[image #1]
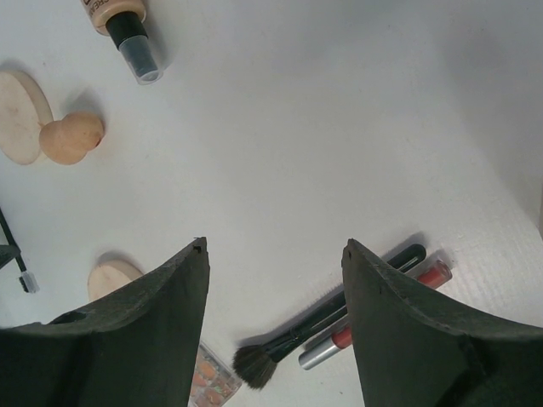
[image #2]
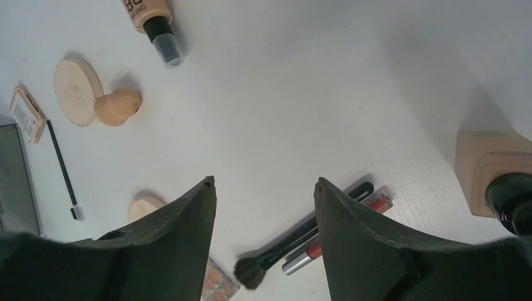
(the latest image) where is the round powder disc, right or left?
Left
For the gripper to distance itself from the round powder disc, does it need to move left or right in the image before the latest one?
Right
